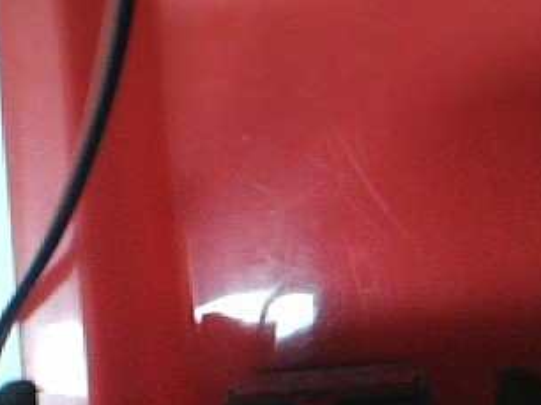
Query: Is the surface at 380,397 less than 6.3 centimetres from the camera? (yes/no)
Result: no
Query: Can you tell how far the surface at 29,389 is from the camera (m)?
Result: Roughly 0.109 metres from the viewpoint.
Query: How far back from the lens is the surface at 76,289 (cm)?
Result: Close to 15.1 centimetres.
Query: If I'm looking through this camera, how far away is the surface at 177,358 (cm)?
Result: Somewhere near 17.2 centimetres.
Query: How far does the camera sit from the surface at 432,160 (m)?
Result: Depth: 0.176 metres.
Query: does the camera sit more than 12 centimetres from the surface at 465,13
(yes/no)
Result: yes
